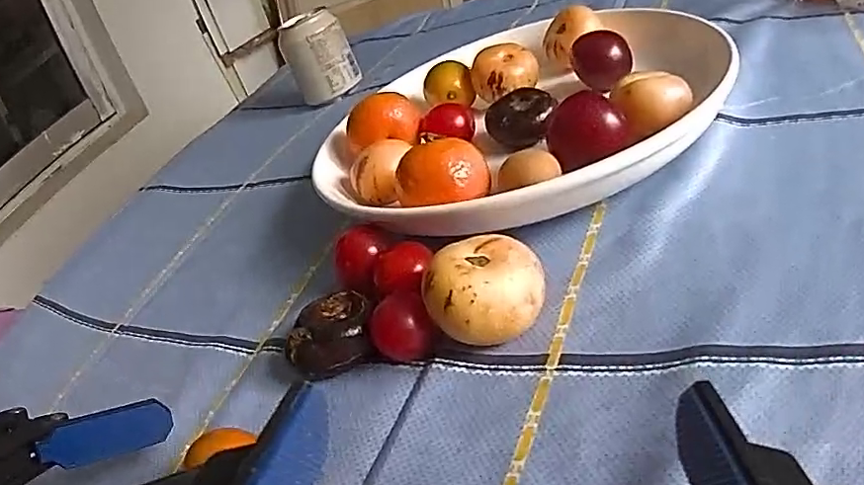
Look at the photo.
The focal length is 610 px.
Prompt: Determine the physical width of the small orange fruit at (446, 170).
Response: approx. 43 millimetres

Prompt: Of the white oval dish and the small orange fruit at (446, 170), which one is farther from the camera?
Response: the white oval dish

